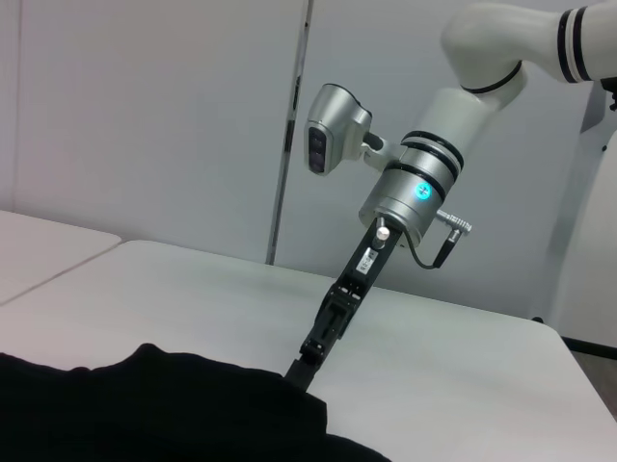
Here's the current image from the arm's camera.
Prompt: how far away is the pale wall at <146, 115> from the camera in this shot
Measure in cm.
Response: around 77.1 centimetres

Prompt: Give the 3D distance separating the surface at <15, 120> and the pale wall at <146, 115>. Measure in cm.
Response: around 18.0 centimetres

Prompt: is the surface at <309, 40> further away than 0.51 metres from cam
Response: yes

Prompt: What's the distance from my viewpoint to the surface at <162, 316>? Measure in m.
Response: around 0.581 metres

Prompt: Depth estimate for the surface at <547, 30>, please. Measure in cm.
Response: around 43.6 centimetres

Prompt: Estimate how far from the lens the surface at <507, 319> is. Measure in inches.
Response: around 28.7 inches

